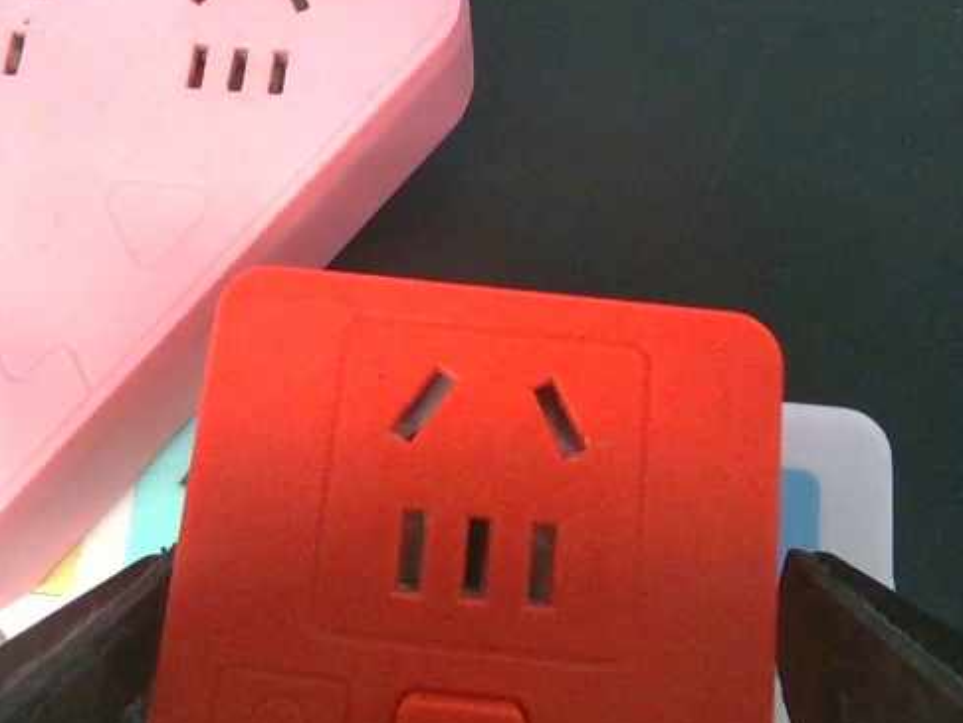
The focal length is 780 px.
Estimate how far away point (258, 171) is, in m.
0.112
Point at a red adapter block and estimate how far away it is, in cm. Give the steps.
Position in the image: (476, 569)
Edges: (183, 532), (776, 547)
Size in pixels = √((776 − 183)² + (547 − 532)²) = 593 px
Actual size ≈ 5.6 cm
Distance = focal length × actual size ÷ size in pixels = 780 × 5.6 ÷ 593 = 7.4 cm
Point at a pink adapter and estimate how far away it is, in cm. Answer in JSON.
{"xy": [109, 105], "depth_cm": 11.4}
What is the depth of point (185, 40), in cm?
11.6
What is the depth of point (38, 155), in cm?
11.2
